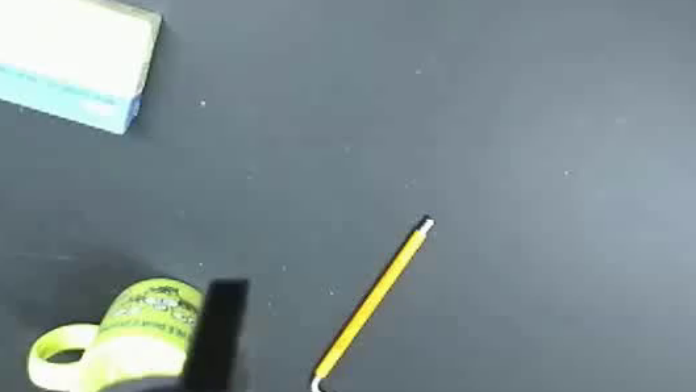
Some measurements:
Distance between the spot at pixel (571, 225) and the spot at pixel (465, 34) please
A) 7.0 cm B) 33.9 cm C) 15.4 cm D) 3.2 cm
C) 15.4 cm

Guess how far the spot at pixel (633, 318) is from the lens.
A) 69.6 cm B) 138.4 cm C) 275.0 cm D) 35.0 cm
A) 69.6 cm

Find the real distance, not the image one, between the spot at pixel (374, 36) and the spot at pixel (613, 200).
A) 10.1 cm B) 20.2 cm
B) 20.2 cm

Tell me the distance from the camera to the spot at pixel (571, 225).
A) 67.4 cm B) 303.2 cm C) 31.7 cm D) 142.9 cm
A) 67.4 cm

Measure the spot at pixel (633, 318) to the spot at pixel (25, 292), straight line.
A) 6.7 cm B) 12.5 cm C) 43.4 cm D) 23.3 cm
C) 43.4 cm

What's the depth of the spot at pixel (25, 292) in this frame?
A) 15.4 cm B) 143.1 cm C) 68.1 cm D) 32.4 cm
C) 68.1 cm

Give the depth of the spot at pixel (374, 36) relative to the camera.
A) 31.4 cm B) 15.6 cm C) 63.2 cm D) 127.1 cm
C) 63.2 cm

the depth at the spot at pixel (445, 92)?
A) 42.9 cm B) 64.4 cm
B) 64.4 cm

